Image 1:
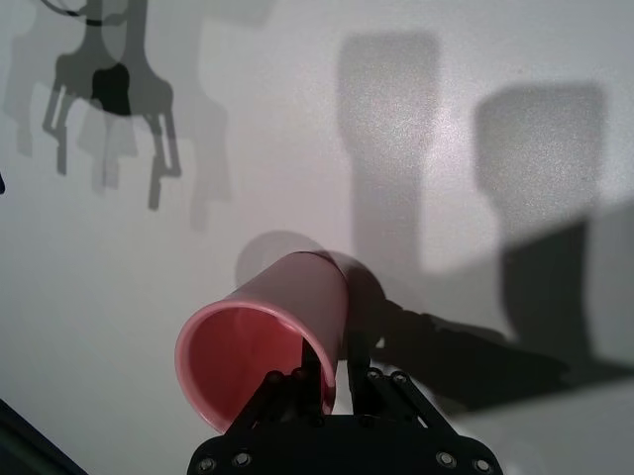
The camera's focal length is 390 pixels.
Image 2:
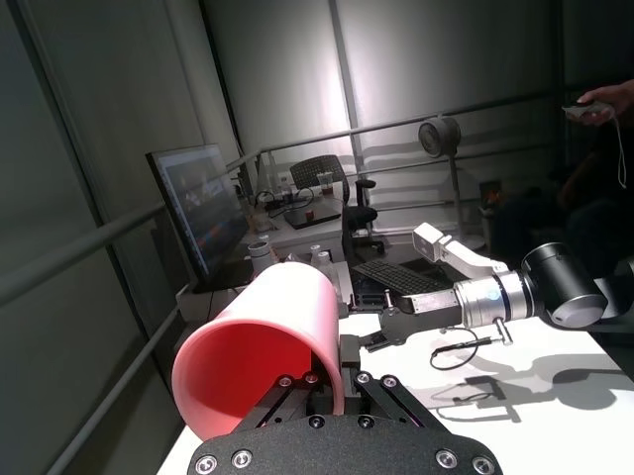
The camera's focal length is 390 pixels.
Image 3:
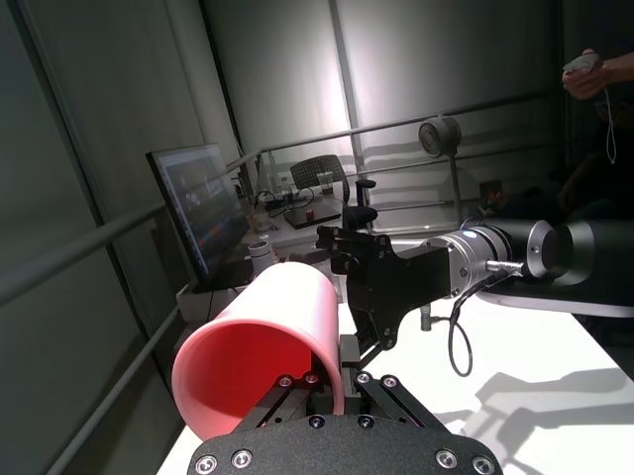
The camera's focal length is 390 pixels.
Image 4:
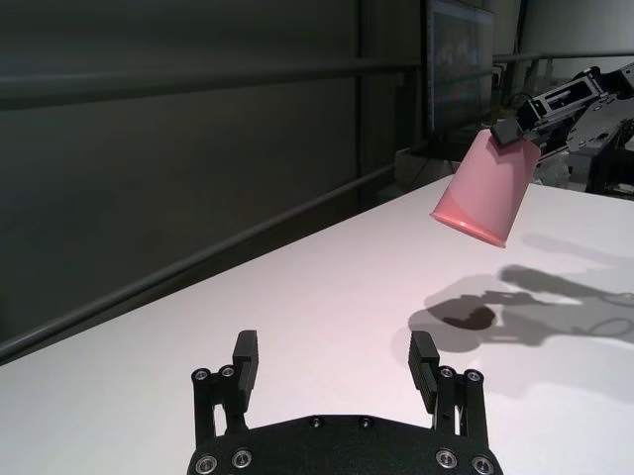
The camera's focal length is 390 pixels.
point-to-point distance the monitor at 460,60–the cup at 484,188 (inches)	40.2
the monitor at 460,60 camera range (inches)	45.2
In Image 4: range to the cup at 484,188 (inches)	11.9
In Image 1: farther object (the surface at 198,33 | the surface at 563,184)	surface at 198,33
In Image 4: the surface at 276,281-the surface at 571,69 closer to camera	surface at 276,281
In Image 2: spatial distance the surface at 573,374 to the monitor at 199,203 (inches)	37.5
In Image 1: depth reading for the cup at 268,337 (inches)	8.3
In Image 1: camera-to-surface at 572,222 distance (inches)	6.9
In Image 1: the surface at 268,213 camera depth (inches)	9.0
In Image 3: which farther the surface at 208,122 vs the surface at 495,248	surface at 208,122
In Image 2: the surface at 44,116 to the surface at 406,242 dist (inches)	110.3
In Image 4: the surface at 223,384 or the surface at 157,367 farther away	surface at 157,367
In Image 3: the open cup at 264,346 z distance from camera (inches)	8.0
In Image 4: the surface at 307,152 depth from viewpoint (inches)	50.4
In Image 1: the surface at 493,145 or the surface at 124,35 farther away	surface at 124,35
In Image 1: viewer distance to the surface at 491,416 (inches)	8.3
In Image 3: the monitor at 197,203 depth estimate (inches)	43.7
